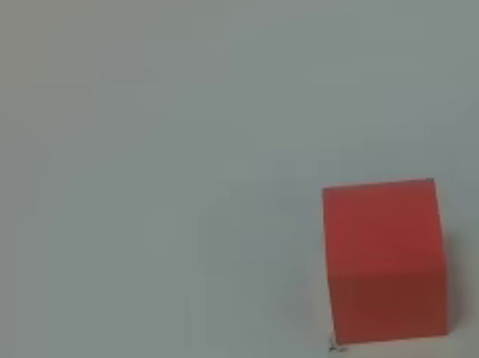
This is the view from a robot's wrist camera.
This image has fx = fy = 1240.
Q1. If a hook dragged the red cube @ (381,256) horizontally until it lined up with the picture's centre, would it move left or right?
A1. Left

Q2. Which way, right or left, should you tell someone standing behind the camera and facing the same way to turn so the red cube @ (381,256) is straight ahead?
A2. Right

